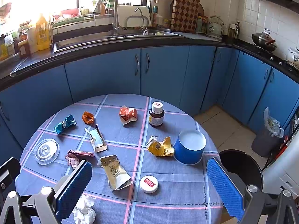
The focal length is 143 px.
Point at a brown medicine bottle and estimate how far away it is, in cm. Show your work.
Position in the image: (156, 114)
Edges: (155, 126), (157, 101)
Size in the image = √((157 - 155)² + (126 - 101)²) = 25 px
True size ≈ 7.3 cm
Distance = focal length · true size / size in the image = 143 · 7.3 / 25 = 41.8 cm
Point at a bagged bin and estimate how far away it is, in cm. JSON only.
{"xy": [270, 134], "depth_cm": 88.8}
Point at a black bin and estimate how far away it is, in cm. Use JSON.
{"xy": [240, 168], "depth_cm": 46.3}
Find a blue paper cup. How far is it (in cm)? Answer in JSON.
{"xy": [189, 147], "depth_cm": 31.2}
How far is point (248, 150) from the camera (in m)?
1.10
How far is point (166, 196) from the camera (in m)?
0.27
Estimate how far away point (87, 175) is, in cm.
9.7
